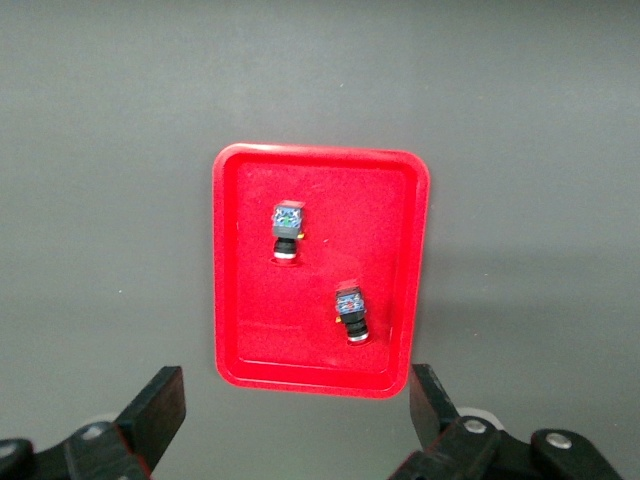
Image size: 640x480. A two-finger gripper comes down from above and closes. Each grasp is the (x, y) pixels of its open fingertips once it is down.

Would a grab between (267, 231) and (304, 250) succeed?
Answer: Yes

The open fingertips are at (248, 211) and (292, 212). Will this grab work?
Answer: No

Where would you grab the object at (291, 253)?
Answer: [[268, 235], [311, 236]]

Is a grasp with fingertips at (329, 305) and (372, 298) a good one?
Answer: Yes

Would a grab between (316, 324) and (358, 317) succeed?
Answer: No

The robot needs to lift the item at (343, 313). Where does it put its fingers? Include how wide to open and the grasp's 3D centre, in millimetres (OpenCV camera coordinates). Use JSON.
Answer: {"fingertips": [[333, 317], [372, 310]], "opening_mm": 55, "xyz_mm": [40, 93, 521]}

